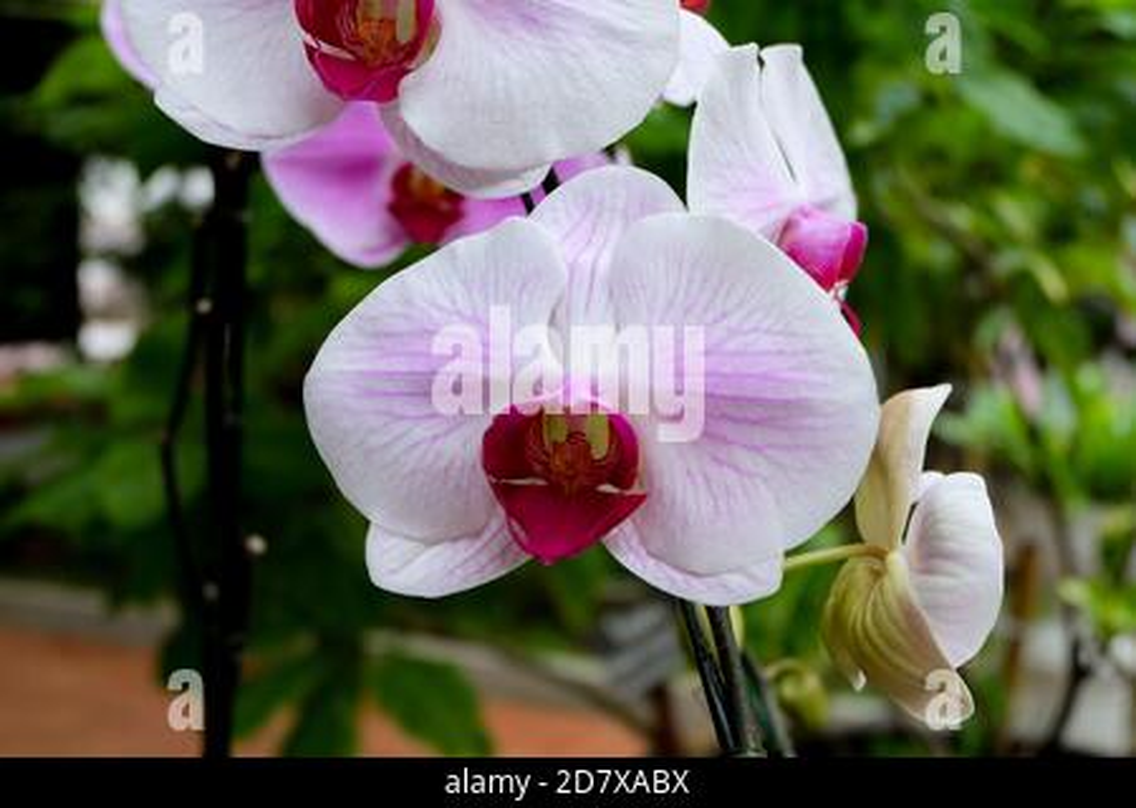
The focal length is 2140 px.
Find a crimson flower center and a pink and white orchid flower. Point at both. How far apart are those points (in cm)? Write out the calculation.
Crimson flower center: pixel (561, 478), depth ≈ 37.3 cm
Pink and white orchid flower: pixel (579, 430), depth ≈ 38.1 cm
Difference across the image ≈ 0.9 cm
Depth difference = 38.1 - 37.3 = 0.8 cm
Total distance = sqrt(difference across the image^2 + depth difference^2) = sqrt(0.9^2 + 0.8^2) = 1.2 cm
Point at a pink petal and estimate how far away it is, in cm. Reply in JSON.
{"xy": [748, 397], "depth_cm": 37.4}
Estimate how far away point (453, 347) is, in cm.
37.2
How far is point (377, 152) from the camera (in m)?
0.527
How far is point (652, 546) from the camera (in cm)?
38.0
